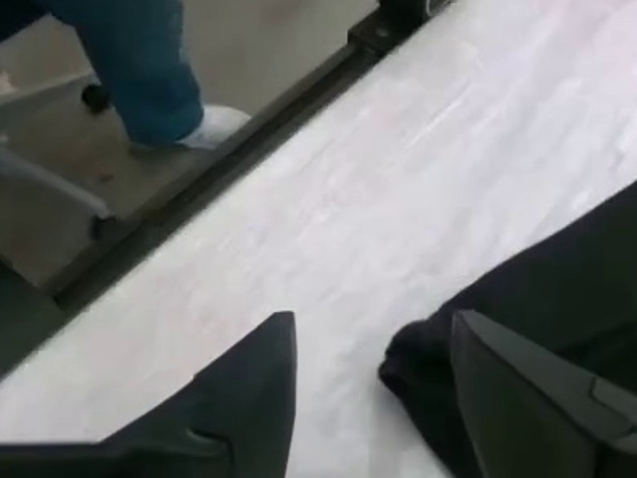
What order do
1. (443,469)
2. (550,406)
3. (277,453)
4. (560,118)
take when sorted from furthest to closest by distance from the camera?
(560,118) → (443,469) → (277,453) → (550,406)

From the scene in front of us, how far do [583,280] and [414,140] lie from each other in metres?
0.080

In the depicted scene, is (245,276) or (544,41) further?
(544,41)

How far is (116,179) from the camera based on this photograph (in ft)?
3.165

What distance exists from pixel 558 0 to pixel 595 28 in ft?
0.077

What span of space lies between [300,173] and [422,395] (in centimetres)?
9.0

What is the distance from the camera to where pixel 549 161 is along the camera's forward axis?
0.204m

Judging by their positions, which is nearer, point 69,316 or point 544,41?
point 69,316

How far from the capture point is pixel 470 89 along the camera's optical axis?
22.1 cm

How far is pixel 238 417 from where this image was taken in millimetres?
64

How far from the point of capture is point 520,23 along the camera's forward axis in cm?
24.4

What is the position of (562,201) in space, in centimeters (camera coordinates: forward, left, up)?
(19.4, -9.2, 1.4)

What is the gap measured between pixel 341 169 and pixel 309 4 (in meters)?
1.216

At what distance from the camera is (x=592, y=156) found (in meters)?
0.207

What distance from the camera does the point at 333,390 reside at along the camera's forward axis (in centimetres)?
15.5

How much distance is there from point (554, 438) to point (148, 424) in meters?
0.051

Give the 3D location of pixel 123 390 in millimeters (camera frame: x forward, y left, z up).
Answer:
(151, 57, -44)

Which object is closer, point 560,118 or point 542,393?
point 542,393

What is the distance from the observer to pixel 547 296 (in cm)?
16.8

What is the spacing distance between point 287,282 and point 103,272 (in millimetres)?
60

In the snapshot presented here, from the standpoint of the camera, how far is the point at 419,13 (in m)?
0.235

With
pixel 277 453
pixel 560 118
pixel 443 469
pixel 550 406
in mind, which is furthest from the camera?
pixel 560 118

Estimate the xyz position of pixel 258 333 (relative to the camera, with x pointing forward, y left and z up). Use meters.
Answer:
(0.093, 0.011, -0.017)
